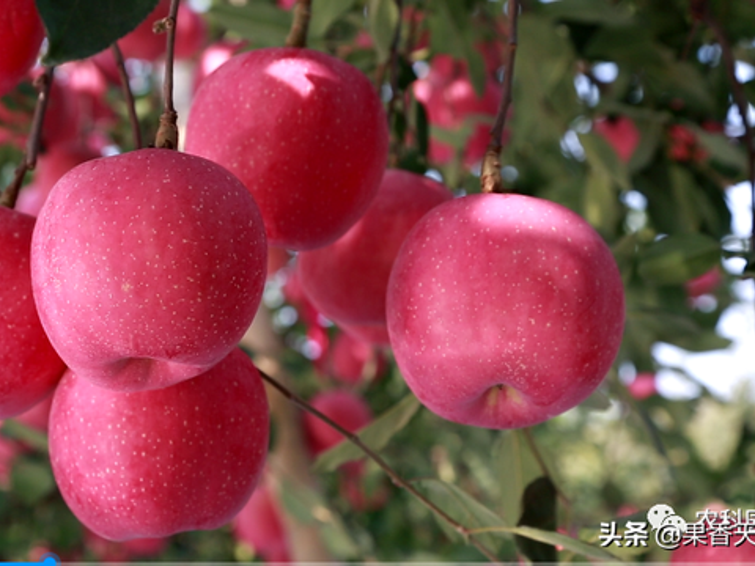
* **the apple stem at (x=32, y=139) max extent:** 0.06 metres.
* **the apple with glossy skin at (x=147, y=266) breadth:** 0.08 metres.
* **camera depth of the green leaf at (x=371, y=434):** 0.60 metres.
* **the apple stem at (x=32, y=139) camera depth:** 0.47 metres.
